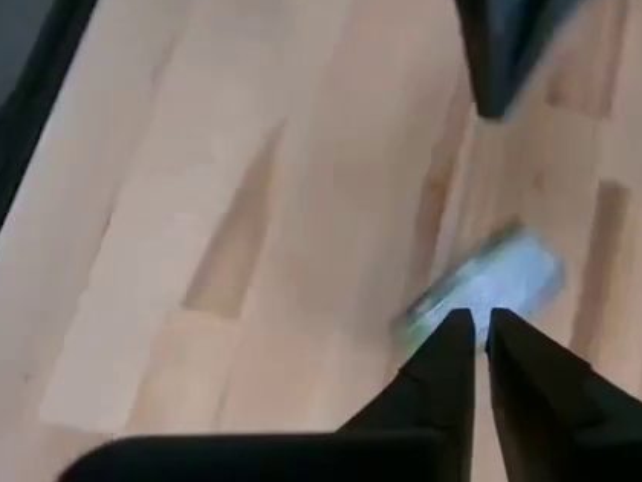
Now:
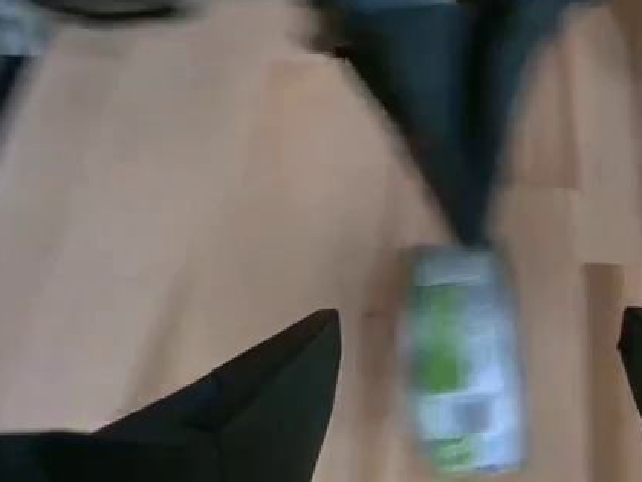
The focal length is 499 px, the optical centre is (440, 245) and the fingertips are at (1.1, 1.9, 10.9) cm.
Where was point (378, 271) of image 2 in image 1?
[443, 151]
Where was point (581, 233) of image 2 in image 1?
[604, 155]
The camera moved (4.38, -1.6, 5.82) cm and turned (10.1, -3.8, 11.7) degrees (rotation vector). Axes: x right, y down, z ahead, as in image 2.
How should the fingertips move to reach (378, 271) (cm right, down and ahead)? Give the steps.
Match in image 1: (443, 151)
Lens distortion: small
Corrected for the turn = (443, 151) rotated by (-10.1, 3.8, -11.7) degrees = (466, 237)
Disparity in x = 466 − 378 = 88 px
Pixels from centre = 466 − 440 = 26 px
Depth = (focal length × move right − pixels from centre × move ahead) / disparity = (499 × 4.38 − 26 × 5.82) / 88 = (2185.62 − 151.32) / 88 = 2034.3 / 88 = 23.1 cm
Right of the camera = (x − centre x) × depth / focal length = (378 − 440) × 23.1 / 499 = -2.9 cm
Down from the camera = (y − centre y) × depth / focal length = (271 − 245) × 23.1 / 499 = 1.2 cm
From the fingertips = (right, down, depth) − fingertips = (-2.9, 1.2, 23.1) − (1.1, 1.9, 10.9) = (-4.0, -0.7, 12.2) cm
Between the fingers? no
